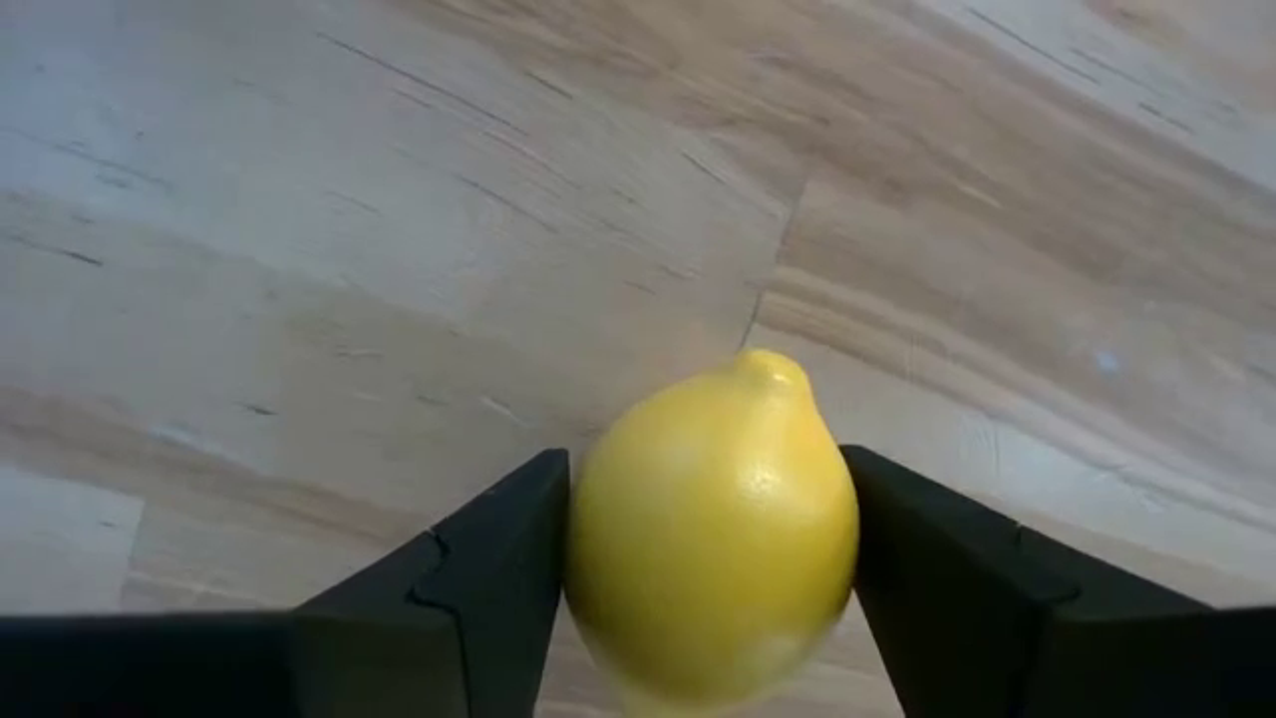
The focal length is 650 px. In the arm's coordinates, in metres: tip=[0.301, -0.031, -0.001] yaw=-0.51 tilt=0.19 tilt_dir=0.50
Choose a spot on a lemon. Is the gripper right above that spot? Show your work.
Lemon: at (714, 511)
Where the gripper would land: (714, 470)
Offset right in the picture: about -0.006 m
Offset up in the picture: about 0.004 m
Picture right, in the arm's axes = (cos(yaw), sin(yaw)) = (cos(-0.51), sin(-0.51)) = (0.873, -0.488)
Picture up, in the arm's axes = (-sin(yaw), cos(yaw)) = (0.488, 0.873)
Move = offset right * picture right + offset up * picture up = -0.006 * (0.873, -0.488) + 0.004 * (0.488, 0.873) = (-0.003, 0.006) m
Target = tip + move = (0.301, -0.031) + (-0.003, 0.006) = (0.298, -0.025) m
Distance to move = sqrt((-0.003)^2 + 0.006^2) = 0.007 m
Lined up (within 0.02 m)? 0.007 < 0.02, so yes
